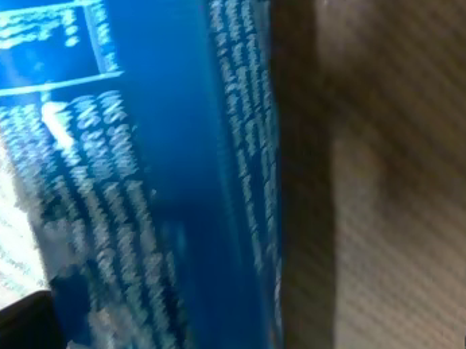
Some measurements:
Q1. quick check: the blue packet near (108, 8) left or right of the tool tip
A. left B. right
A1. A. left

